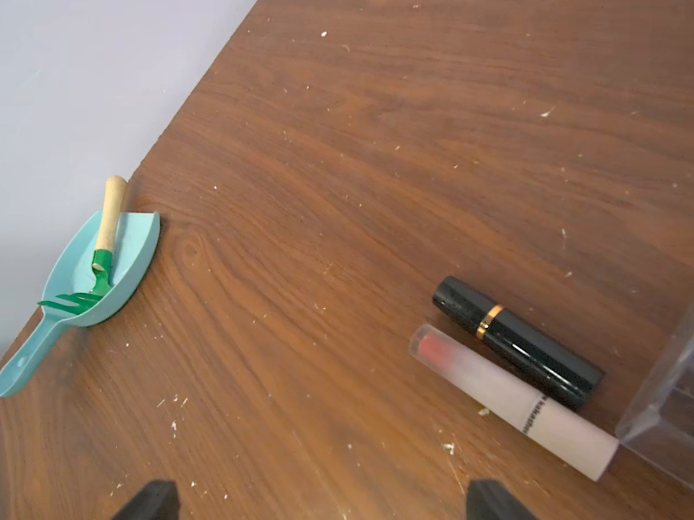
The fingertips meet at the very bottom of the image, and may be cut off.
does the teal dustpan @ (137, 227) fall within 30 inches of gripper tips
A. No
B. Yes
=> B
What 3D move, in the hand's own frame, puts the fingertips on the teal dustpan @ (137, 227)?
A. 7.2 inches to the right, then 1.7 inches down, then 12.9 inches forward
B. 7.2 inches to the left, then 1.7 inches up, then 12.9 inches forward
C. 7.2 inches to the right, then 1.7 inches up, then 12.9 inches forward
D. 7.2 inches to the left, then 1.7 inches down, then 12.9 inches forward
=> D
